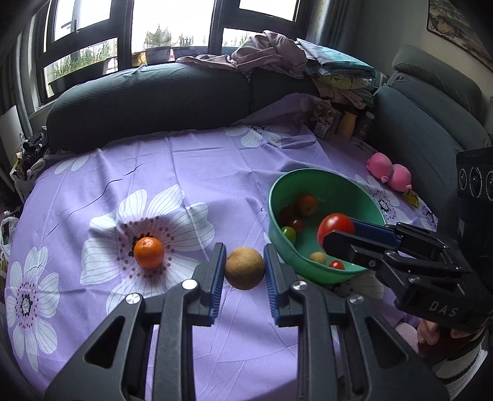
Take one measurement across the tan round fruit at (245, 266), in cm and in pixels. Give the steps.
True size: about 2.6 cm
Edge pixels: (245, 246), (245, 290)
Size in pixels = 290 - 246 = 44 px
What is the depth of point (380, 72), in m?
0.689
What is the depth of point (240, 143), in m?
0.493
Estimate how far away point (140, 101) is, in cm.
44.5
